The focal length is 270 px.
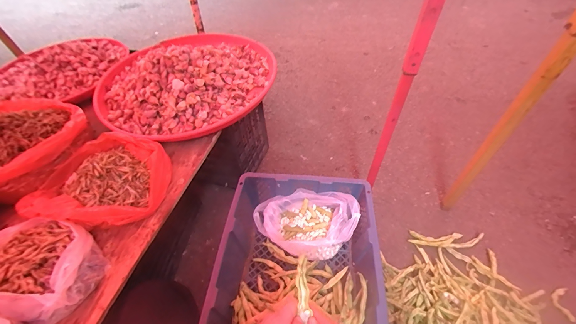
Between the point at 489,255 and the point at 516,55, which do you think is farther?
the point at 516,55

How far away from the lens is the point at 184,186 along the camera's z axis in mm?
716

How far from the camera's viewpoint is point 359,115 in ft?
4.947

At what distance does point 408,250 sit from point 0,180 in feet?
4.037

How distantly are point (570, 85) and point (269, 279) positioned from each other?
1.917 meters

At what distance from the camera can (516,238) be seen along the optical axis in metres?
0.997

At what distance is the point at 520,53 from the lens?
1.853 m

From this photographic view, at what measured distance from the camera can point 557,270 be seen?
3.009ft

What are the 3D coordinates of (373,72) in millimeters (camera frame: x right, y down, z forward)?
(563, -588, 1765)

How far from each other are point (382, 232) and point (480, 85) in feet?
3.948

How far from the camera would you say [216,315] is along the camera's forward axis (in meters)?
0.589

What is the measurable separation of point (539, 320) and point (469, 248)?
9.94 inches

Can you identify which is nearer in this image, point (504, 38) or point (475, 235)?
point (475, 235)

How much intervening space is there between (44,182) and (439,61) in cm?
206.5

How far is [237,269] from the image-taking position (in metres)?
0.714

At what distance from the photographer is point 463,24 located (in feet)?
6.948

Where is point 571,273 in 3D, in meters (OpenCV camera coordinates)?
(0.961, 0.377, 0.912)

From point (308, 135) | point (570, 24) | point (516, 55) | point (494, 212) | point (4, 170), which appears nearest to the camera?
point (570, 24)

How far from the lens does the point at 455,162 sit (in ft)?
4.086

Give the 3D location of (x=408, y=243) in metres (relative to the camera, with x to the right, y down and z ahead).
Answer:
(0.457, 0.311, 1.020)

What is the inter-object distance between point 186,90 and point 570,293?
4.517 ft

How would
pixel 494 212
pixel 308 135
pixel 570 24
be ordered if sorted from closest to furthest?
pixel 570 24, pixel 494 212, pixel 308 135

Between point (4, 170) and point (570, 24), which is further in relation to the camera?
point (4, 170)
